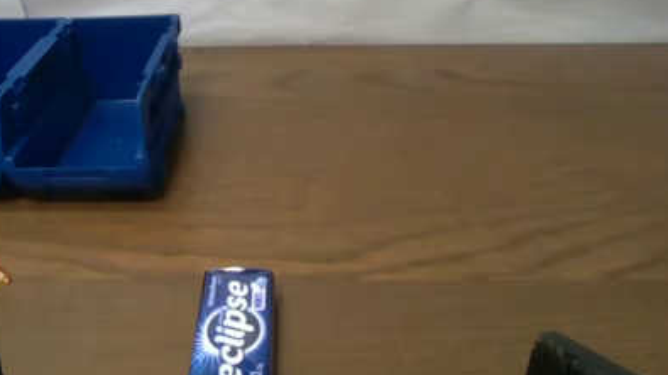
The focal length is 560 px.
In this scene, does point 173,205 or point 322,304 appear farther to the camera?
point 173,205

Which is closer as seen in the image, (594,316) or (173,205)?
(594,316)

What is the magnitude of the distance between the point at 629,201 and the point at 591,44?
0.922 ft

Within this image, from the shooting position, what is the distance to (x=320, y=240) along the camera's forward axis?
1.180 feet

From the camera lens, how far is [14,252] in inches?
13.18

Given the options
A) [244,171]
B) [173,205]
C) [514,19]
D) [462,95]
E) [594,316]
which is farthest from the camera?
[514,19]

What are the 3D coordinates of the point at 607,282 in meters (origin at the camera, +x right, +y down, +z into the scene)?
(0.158, 0.055, 0.345)

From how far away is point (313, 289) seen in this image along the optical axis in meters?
0.33

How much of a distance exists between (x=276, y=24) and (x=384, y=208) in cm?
28.7

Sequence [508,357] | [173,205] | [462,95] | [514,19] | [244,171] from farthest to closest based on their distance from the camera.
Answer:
[514,19]
[462,95]
[244,171]
[173,205]
[508,357]

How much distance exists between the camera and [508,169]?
43.3 cm

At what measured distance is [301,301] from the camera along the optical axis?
319mm

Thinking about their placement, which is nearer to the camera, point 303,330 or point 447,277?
point 303,330

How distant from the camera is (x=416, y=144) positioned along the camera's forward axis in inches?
17.95

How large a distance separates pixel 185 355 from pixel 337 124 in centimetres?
25.0

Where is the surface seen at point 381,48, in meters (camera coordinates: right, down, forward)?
(0.050, -0.151, 0.602)

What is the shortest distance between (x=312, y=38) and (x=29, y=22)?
0.927ft

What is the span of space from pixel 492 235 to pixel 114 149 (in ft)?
0.94

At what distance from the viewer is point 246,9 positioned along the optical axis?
56.9 centimetres

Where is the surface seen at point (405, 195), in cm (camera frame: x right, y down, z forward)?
(4.9, 0.5, 40.3)

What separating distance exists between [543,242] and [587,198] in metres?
0.07

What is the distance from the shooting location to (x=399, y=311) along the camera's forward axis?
31.9 cm

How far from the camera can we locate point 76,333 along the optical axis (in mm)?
290
